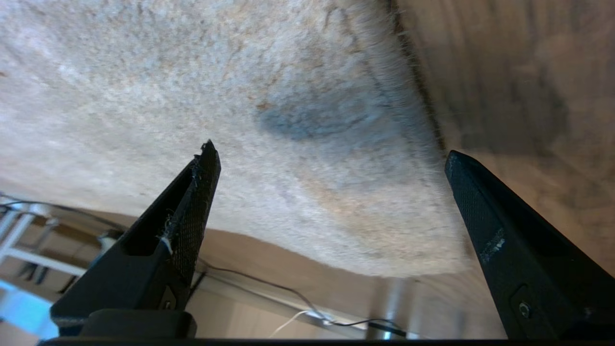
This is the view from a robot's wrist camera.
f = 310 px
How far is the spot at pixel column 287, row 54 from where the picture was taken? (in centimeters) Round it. Roughly 11 centimeters from the viewpoint.
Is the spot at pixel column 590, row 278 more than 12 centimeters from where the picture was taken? No.
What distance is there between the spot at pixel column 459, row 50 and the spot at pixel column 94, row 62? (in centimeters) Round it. ~16 centimeters
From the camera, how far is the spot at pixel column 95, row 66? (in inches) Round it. About 6 inches.
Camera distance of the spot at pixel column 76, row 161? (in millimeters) It's 324 millimeters away.
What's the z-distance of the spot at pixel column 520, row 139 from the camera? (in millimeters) About 132 millimeters.
